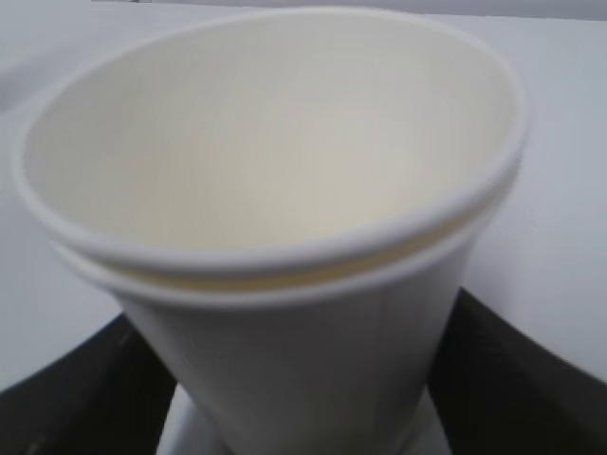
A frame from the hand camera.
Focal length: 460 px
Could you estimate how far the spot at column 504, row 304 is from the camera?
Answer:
Approximately 5.6 inches
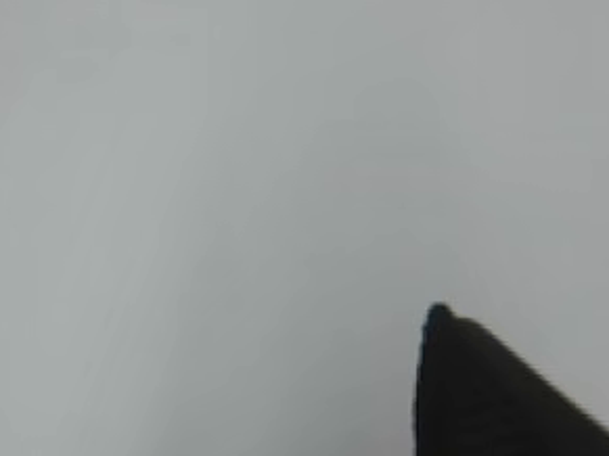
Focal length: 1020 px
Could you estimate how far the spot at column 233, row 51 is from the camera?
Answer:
Approximately 17.5 inches
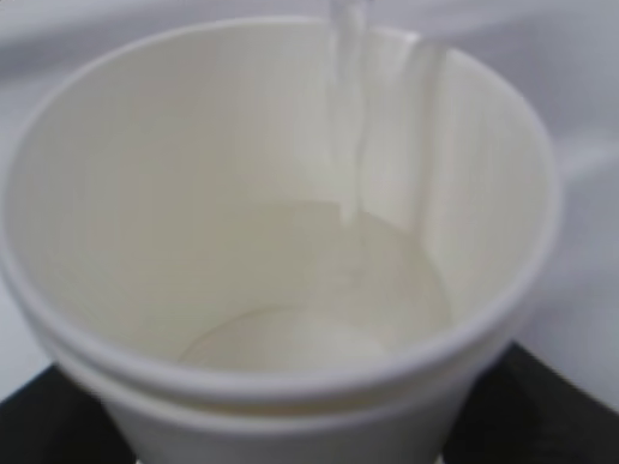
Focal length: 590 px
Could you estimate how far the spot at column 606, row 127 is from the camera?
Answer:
Approximately 10.8 inches
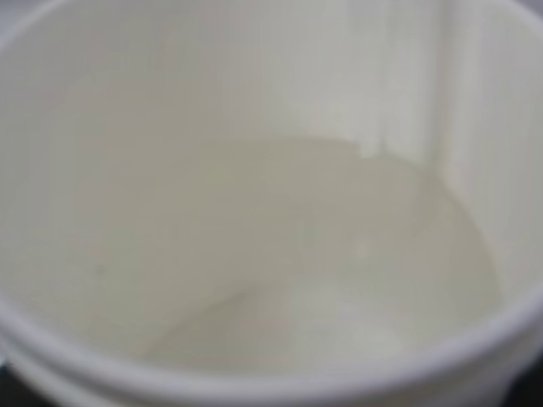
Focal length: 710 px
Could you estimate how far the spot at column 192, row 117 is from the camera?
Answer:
Approximately 4.7 inches
